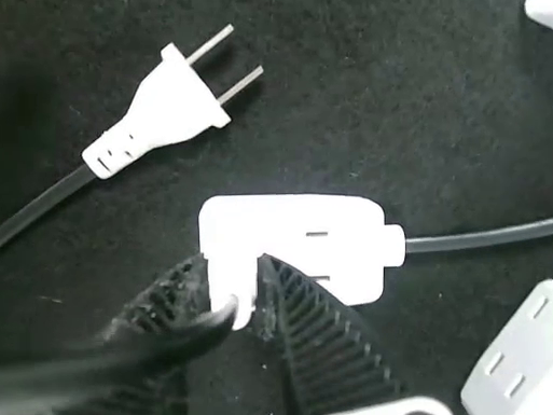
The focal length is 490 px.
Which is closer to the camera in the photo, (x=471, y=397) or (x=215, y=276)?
(x=215, y=276)

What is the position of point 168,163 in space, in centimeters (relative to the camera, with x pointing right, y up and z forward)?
(-3.0, 1.2, 13.7)

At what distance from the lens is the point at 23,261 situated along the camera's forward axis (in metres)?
0.140

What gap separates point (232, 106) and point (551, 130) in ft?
0.304

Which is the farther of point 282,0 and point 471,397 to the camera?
point 471,397

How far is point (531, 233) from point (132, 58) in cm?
12.7

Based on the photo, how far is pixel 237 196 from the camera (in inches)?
5.54

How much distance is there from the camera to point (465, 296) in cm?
15.3

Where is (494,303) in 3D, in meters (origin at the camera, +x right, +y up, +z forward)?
(0.068, -0.030, 0.154)

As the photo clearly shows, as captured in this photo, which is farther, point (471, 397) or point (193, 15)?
point (471, 397)

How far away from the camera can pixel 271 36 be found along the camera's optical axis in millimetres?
132

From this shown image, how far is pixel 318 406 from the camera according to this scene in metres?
0.084

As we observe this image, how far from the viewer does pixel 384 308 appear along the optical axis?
0.498ft

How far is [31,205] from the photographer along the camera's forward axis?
0.136 m

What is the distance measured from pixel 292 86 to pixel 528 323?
9.9 cm

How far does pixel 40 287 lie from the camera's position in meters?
0.142

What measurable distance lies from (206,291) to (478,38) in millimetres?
101

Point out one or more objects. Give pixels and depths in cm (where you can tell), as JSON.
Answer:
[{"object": "small white plug", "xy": [235, 308]}, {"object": "white outlet socket", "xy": [292, 244], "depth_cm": 13.8}, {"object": "loose two-prong plug", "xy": [164, 104], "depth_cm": 12.4}]
